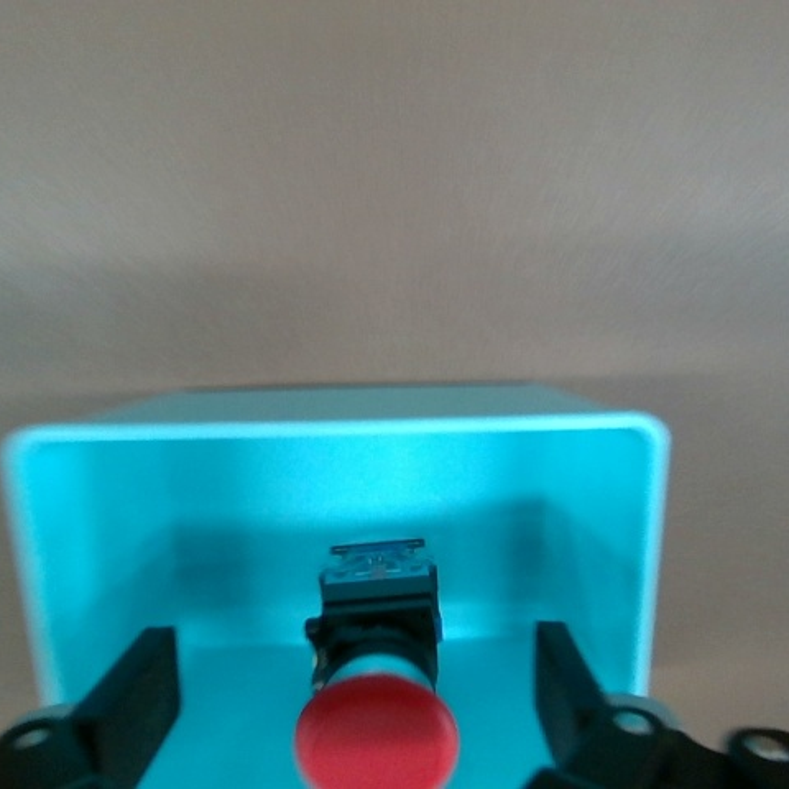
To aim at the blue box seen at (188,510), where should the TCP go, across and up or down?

Left 6.2 cm, then up 2.1 cm

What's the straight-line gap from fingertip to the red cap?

2.5 cm

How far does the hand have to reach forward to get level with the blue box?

5.4 cm

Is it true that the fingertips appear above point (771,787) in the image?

Yes

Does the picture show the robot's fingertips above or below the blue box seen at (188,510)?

Below

